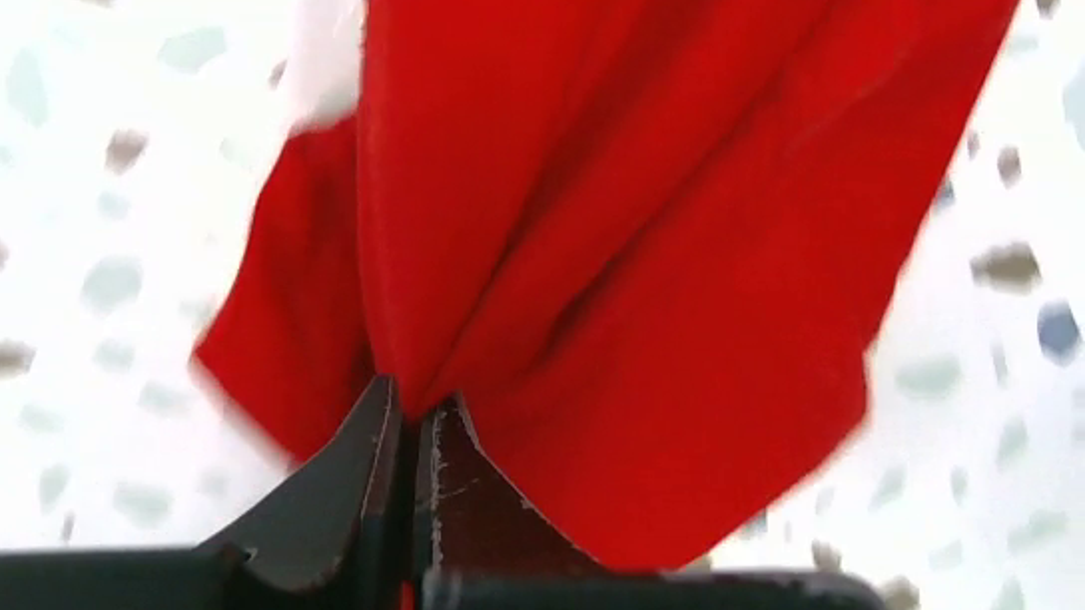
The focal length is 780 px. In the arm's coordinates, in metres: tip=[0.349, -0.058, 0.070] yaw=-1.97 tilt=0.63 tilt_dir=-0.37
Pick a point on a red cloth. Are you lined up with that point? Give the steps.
Red cloth: pixel (689, 22)
Spot straight below the gripper: (419, 375)
Offset right in the image ≈ 0.060 m
Offset up in the image ≈ 0.073 m
Image right, in the arm's axes = (cos(yaw), sin(yaw)) = (cos(-1.97), sin(-1.97)) = (-0.389, -0.921)
Image up, in the arm's axes = (-sin(yaw), cos(yaw)) = (0.921, -0.389)
Move = offset right × image right + offset up × image up = 0.060 × (-0.389, -0.921) + 0.073 × (0.921, -0.389) = (0.044, -0.084) m
Goal = tip + move = (0.349, -0.058) + (0.044, -0.084) = (0.393, -0.142) m
Distance to move = √(0.044² + (-0.084)²) = 0.095 m
Lined up (within 0.02 m)? 0.095 ≥ 0.02, so no
